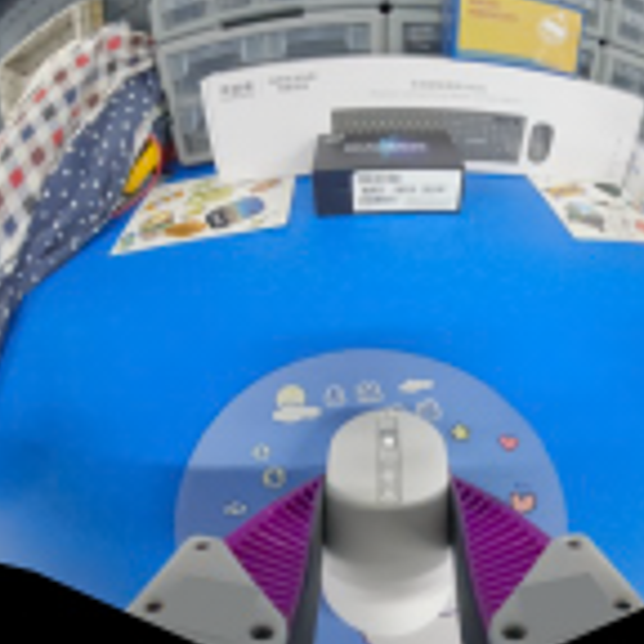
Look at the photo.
Can you estimate how far pixel 534,172 is from pixel 154,230, in centimetres? No need to be exact. Number only.

45

Can you estimate how far pixel 100,360 is from pixel 440,230, in centimetres? No need to be exact. Number only.

32

Can you estimate how far pixel 386,15 is from pixel 373,579, in centimetres? No need to be exact. Number only.

49

How do pixel 440,230 and pixel 534,172 compare, which is closer to the camera?

pixel 440,230

